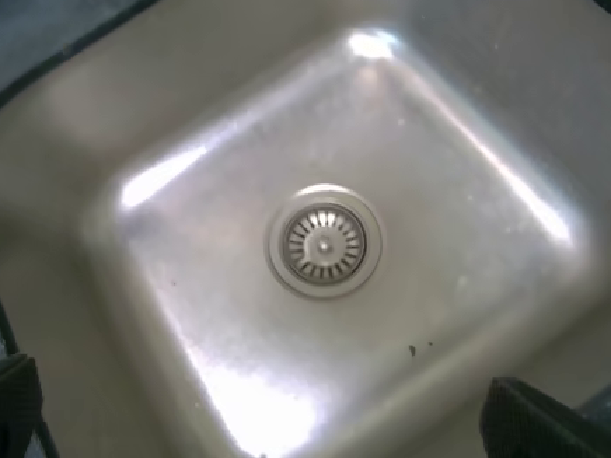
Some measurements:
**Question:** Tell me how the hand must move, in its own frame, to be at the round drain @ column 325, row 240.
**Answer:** Right: 0.057 m; down: 0.144 m; forward: 0.320 m

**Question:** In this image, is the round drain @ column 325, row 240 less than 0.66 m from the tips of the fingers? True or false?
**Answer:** True

